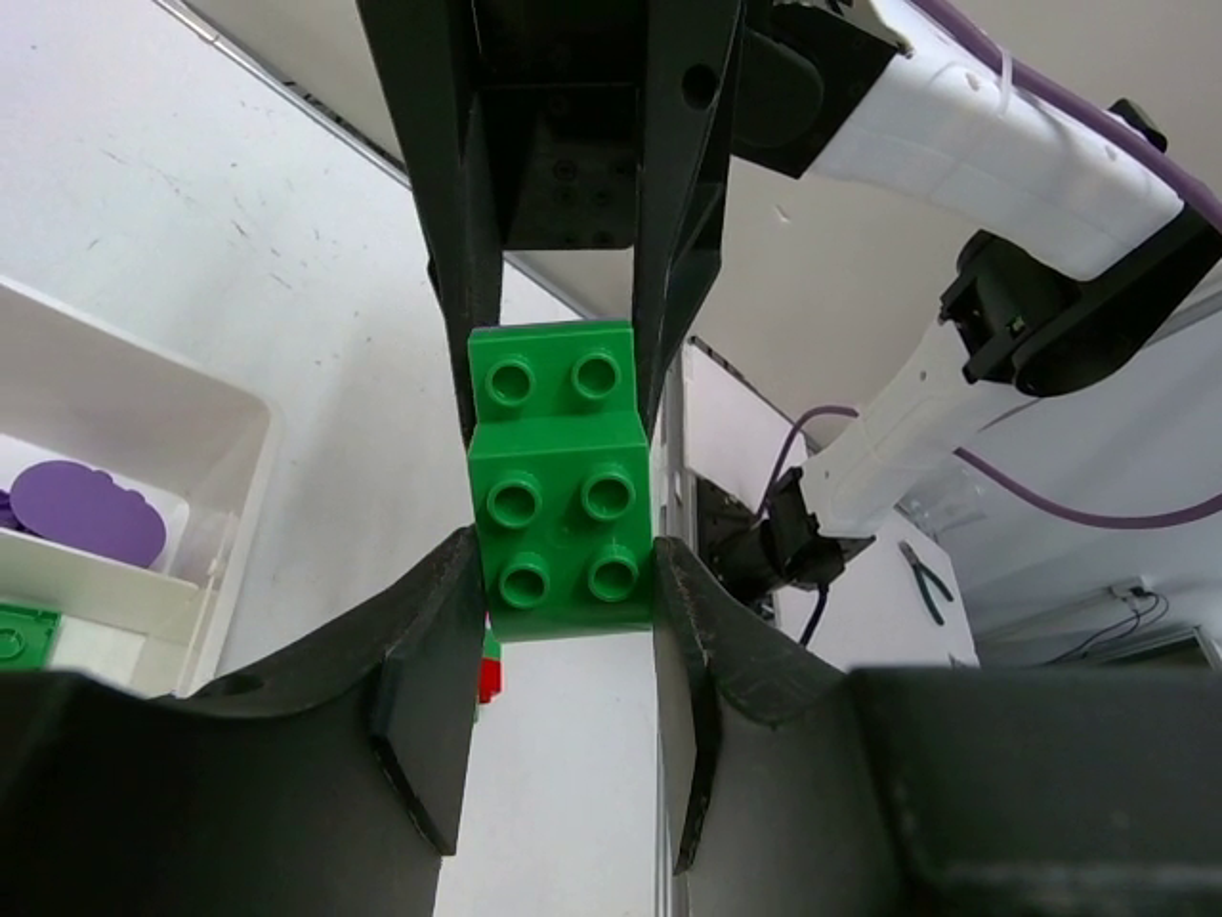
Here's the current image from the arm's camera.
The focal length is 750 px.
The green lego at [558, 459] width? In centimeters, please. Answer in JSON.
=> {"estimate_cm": 3.2}
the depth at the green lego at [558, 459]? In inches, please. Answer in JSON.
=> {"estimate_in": 5.2}
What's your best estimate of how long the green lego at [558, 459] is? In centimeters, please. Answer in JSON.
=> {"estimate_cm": 5.9}
